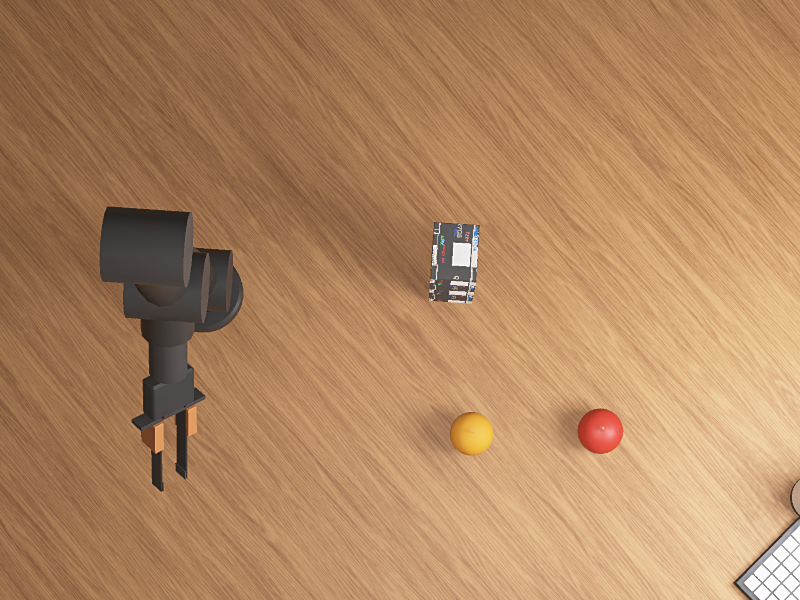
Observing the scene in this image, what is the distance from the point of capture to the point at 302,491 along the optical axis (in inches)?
116.42

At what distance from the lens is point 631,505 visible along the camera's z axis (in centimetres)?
295.4

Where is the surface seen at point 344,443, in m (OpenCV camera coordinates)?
(-0.078, 0.202, 2.968)

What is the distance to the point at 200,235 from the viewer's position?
3016 millimetres

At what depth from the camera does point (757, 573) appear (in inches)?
115.04

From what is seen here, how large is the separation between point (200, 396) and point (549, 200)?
64.2 centimetres

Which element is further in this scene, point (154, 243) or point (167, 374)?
point (167, 374)

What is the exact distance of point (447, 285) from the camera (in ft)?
9.391

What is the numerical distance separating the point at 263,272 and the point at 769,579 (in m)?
0.829

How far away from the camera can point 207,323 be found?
296.0cm

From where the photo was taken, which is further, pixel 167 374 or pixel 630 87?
pixel 630 87

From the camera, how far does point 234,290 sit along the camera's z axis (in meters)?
2.967

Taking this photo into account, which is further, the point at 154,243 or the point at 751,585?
the point at 751,585

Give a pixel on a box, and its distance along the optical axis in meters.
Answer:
(454,262), 2.818 meters

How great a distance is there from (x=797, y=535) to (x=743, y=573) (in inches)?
3.62

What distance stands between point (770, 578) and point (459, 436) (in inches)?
18.65

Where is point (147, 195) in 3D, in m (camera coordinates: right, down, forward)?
(-0.362, -0.150, 3.025)

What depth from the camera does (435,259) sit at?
2818mm
